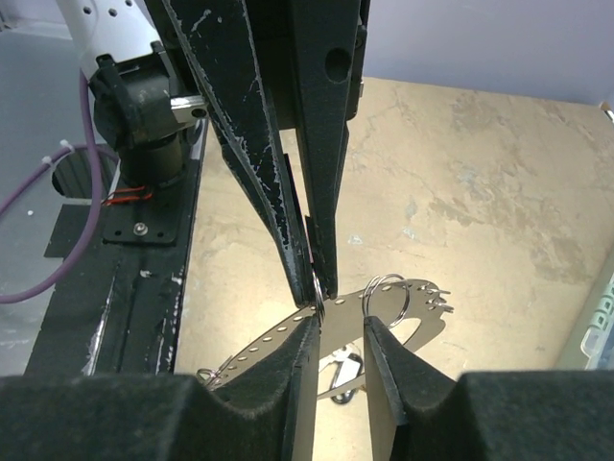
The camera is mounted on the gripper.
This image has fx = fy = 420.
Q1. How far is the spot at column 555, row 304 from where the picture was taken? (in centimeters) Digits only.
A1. 45.7

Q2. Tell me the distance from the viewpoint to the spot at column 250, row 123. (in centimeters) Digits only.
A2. 12.3

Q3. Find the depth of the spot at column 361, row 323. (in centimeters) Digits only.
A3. 18.0

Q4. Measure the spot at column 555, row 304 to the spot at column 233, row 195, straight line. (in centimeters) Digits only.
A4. 39.9

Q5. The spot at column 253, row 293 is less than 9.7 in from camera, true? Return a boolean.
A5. False

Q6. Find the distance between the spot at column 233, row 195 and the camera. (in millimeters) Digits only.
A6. 500

